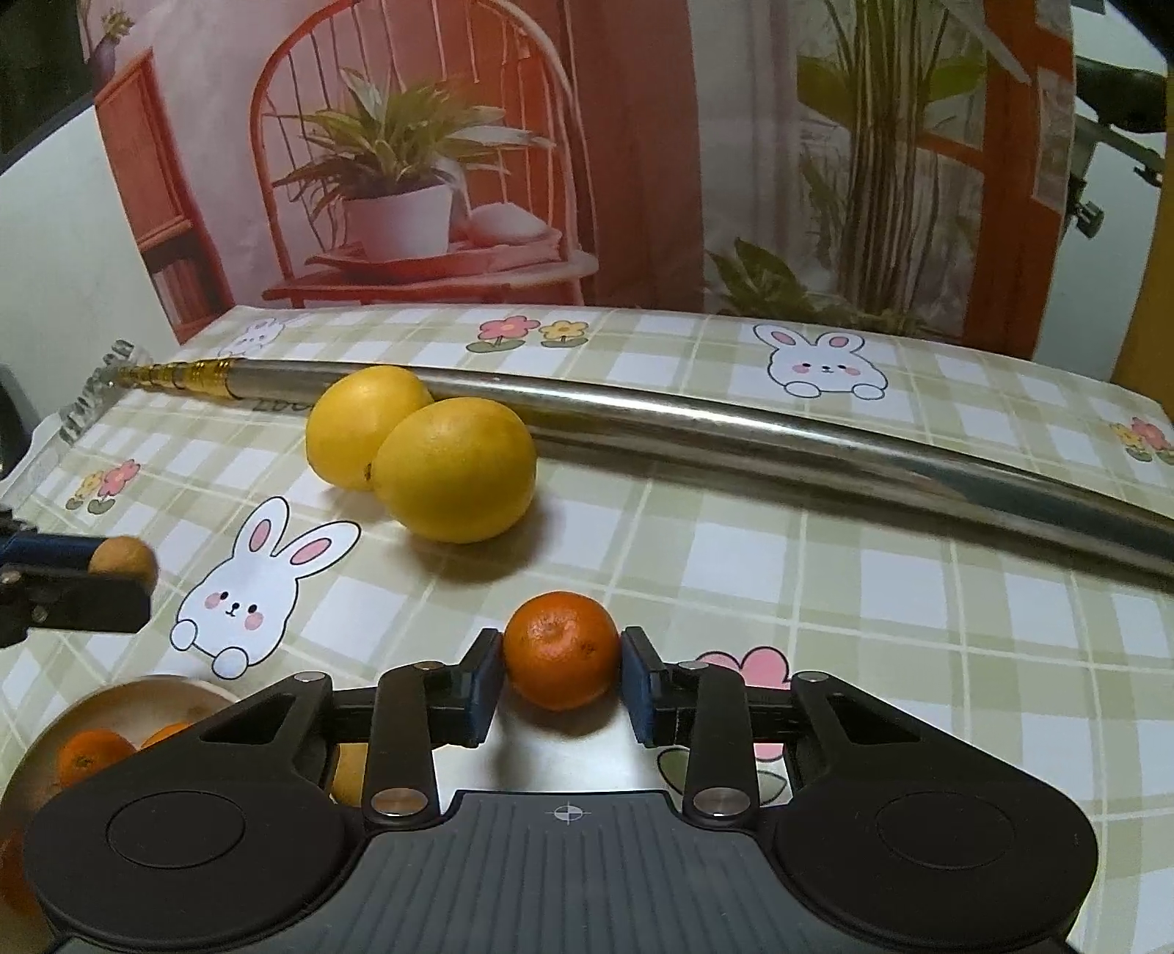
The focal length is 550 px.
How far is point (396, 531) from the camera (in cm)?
22.7
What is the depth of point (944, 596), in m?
0.17
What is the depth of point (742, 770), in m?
0.06
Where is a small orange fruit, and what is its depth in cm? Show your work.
Location: (560, 647)
Edges: (547, 593), (576, 707)
Size in pixels = sqrt((576 - 547)^2 + (707 - 593)^2) = 118 px
Actual size: about 3.2 cm
Depth = focal length * actual size / size in pixels = 550 * 3.2 / 118 = 14.9 cm
